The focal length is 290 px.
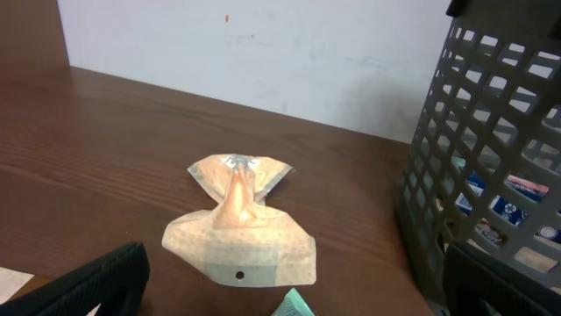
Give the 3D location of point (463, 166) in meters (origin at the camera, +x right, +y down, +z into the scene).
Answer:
(0.161, 0.007, 0.251)

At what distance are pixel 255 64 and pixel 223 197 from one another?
1.100 feet

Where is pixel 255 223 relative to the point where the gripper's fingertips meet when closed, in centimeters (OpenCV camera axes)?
(-2.5, 2.9, 18.3)

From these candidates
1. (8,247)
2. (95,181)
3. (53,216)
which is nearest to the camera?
(8,247)

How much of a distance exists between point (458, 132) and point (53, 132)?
0.52m

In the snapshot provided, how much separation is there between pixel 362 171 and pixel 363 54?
0.23 metres

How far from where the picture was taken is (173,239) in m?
0.26

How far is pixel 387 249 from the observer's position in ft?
1.11

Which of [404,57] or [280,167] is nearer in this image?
[280,167]

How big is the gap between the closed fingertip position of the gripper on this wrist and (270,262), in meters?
0.18

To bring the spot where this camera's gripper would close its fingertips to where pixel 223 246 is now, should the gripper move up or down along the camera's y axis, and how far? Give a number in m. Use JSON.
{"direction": "down", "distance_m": 0.045}

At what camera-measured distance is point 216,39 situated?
0.56m

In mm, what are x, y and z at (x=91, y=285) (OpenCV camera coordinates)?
(-44, 29, 65)

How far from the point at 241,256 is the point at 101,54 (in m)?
0.59

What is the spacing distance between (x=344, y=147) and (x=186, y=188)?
30.7cm

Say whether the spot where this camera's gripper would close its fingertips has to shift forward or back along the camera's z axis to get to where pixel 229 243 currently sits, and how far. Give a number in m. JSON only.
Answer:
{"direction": "forward", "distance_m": 0.161}

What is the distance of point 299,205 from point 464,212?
0.630ft

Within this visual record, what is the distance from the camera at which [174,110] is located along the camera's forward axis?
1.773 ft

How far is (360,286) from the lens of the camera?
288 millimetres

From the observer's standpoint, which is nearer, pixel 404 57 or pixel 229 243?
pixel 229 243

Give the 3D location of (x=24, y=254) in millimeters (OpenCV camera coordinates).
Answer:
(-229, 86, 251)

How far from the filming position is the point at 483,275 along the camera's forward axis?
69 millimetres

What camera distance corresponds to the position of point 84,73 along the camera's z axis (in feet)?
2.00

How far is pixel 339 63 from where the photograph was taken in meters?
0.55

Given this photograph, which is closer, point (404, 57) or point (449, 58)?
point (449, 58)

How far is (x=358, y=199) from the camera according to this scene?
41.1 centimetres

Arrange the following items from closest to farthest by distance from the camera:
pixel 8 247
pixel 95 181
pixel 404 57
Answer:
pixel 8 247 → pixel 95 181 → pixel 404 57
